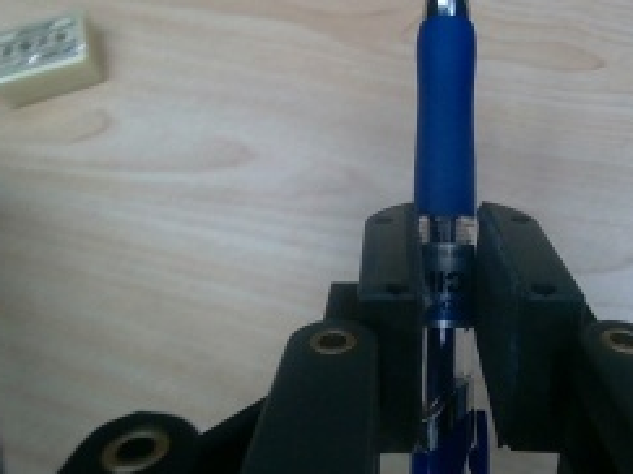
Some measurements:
How far does the camera sit from pixel x=553, y=308? No need to be exact.
73 mm
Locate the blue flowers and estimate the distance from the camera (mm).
not in frame
what is distance of the small pale eraser to the camera
No need to be exact.
190 mm
Let me check the distance from pixel x=272, y=74 to the blue pen seen at x=446, y=100. No need to be exact.
94 mm
